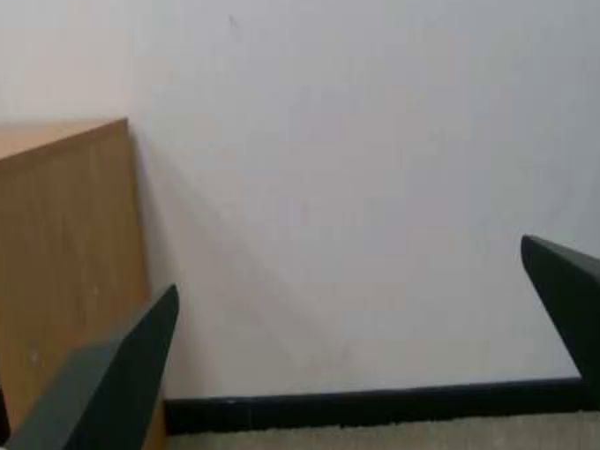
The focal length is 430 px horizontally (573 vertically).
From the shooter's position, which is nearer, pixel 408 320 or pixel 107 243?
pixel 107 243

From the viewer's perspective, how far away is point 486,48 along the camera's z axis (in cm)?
61.8

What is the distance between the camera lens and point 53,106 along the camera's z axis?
679 millimetres

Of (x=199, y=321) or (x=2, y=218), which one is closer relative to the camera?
(x=2, y=218)

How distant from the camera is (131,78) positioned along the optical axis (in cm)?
66.3

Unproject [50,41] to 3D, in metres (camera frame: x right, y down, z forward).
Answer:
(-0.380, -0.211, 0.658)

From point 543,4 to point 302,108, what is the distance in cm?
37.6

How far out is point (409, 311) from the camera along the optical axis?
28.16 inches

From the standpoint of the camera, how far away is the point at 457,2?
60.8 cm

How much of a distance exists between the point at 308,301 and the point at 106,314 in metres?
0.307

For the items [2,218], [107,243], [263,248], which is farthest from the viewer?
[263,248]

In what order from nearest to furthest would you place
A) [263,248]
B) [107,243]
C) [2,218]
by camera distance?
[2,218] → [107,243] → [263,248]

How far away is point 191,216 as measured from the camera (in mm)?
703

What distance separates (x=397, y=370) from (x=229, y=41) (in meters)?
0.495

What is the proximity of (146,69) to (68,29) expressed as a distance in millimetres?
125

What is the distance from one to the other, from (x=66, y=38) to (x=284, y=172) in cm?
36.5

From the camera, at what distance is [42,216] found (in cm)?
46.6

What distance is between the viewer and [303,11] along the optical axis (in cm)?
62.7

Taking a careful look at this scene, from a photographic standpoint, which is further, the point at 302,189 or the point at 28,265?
the point at 302,189

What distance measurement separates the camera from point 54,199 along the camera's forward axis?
19.04 inches

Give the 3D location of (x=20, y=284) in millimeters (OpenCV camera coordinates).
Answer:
(-276, 44, 432)

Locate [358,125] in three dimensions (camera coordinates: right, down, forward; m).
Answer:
(0.092, -0.115, 0.656)

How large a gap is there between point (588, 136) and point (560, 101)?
0.207 ft
